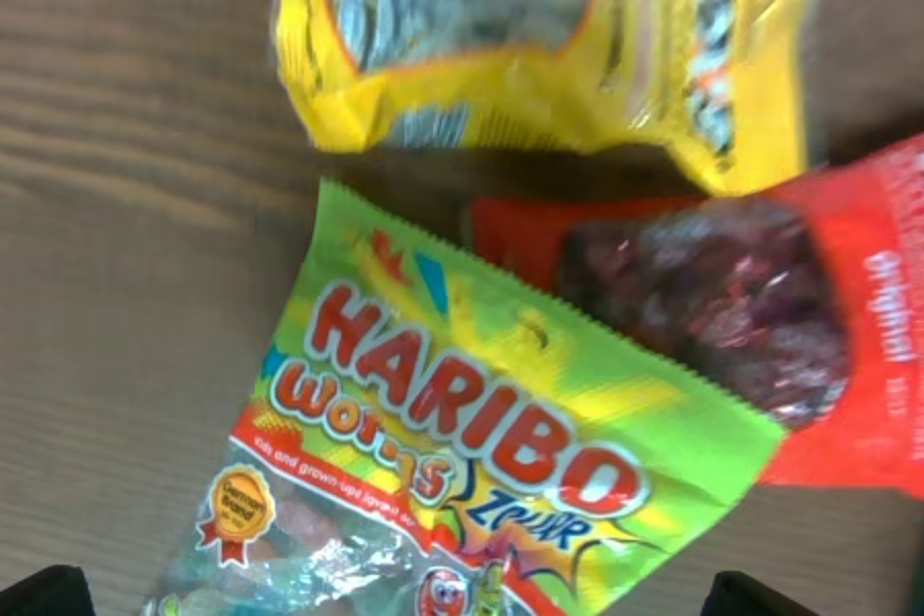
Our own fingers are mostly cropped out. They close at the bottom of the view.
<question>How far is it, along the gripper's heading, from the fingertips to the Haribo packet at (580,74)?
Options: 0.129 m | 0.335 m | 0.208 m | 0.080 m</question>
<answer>0.129 m</answer>
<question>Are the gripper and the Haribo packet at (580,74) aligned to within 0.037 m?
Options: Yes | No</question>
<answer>No</answer>
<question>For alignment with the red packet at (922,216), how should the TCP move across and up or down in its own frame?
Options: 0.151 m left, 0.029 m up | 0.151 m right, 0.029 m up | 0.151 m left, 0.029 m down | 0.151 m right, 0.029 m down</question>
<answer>0.151 m right, 0.029 m up</answer>
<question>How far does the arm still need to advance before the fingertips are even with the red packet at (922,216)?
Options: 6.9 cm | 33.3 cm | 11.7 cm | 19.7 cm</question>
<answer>11.7 cm</answer>
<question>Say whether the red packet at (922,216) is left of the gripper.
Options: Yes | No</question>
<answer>No</answer>
